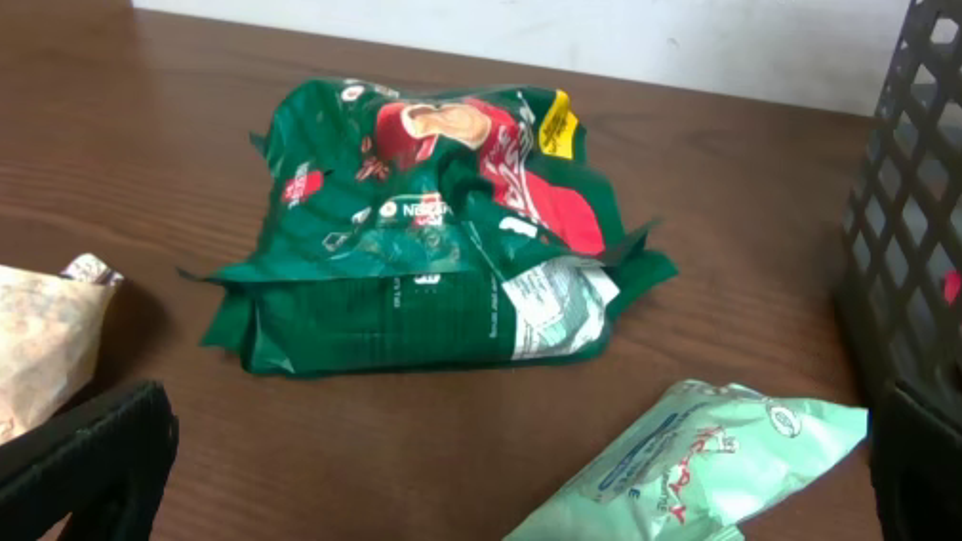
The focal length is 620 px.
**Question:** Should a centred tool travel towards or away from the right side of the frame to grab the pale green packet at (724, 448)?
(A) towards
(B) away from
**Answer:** (A) towards

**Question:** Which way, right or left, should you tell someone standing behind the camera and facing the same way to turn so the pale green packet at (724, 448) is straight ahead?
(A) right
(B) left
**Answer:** (A) right

